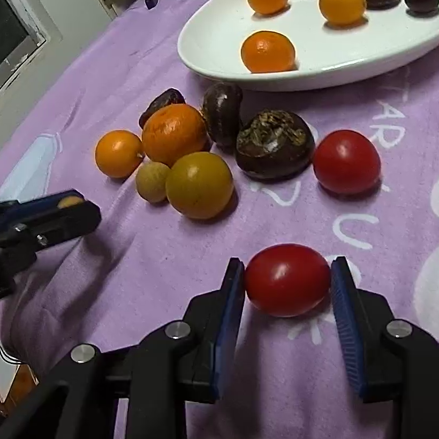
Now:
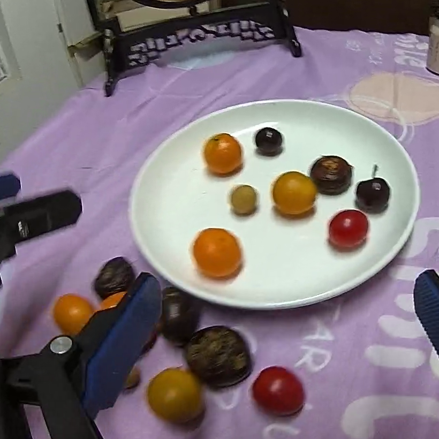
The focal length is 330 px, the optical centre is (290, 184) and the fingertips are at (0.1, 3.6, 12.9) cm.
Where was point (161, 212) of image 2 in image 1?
[210, 47]
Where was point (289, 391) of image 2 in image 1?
[360, 153]
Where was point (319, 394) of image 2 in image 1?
[397, 171]
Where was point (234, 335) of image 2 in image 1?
[290, 114]
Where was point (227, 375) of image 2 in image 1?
[285, 162]
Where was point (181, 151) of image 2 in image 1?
[227, 7]
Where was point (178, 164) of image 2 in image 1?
[224, 16]
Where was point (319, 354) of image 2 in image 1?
[392, 130]
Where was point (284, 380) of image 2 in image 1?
[352, 141]
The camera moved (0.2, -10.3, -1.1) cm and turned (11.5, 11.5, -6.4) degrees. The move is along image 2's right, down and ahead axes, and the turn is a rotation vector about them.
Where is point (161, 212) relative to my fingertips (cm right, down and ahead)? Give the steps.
Same point in image 1: (210, 47)
Lens distortion: too large to triangulate
Depth by eye ≈ 29.0 cm
Right of the camera ≈ -12.0 cm
Down from the camera ≈ 2.6 cm
Offset = (right, down, depth) - fingertips = (-12.0, 2.6, 29.0) - (0.1, 3.6, 12.9) = (-12.1, -1.0, 16.1) cm
Would the fingertips close on that exact spot? no
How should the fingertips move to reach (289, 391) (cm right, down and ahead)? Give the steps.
Same point in image 1: (360, 153)
Lens distortion: too large to triangulate
Depth by eye ≈ 16.2 cm
Right of the camera ≈ -0.1 cm
Down from the camera ≈ 11.8 cm
Offset = (right, down, depth) - fingertips = (-0.1, 11.8, 16.2) - (0.1, 3.6, 12.9) = (-0.2, 8.2, 3.3) cm
Would the fingertips close on that exact spot? no
